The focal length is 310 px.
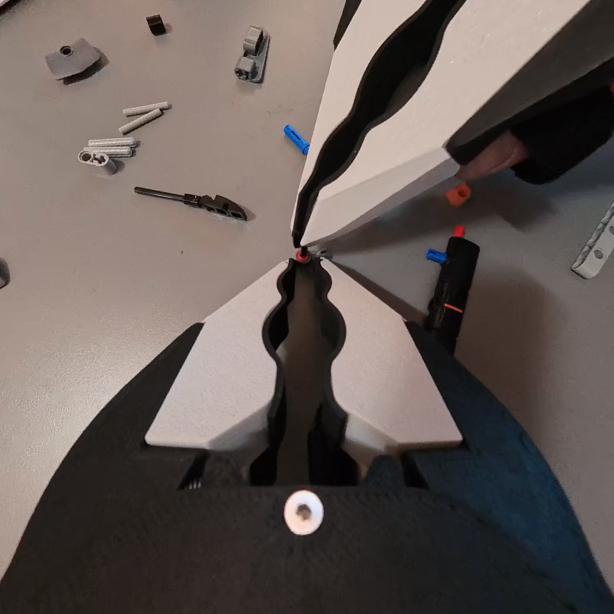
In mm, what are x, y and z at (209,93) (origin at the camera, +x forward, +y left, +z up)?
(171, 55, 120)

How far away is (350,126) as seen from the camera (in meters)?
0.104

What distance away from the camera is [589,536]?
13.6 cm

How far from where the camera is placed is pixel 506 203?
0.164m

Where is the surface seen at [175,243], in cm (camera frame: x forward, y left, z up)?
(15.5, 6.6, 3.3)

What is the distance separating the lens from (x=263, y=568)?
45 millimetres

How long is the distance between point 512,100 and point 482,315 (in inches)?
4.06

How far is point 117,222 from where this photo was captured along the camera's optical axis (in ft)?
0.513

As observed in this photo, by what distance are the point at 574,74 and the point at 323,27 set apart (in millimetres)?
174

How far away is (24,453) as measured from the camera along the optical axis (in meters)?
0.137

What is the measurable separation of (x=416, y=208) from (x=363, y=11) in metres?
0.088

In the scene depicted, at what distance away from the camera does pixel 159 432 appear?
2.59 inches

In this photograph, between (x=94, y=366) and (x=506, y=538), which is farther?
(x=94, y=366)

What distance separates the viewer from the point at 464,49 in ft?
0.254

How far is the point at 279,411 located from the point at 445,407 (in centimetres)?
3.7

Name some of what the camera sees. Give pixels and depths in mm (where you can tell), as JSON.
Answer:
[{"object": "black cylinder", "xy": [452, 284], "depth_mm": 147}, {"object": "blue pin", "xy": [296, 138], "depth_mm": 162}, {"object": "red bush", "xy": [301, 255]}, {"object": "grey table", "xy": [53, 366], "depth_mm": 143}]

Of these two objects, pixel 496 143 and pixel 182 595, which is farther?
pixel 496 143

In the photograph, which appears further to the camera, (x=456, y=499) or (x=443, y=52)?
(x=443, y=52)
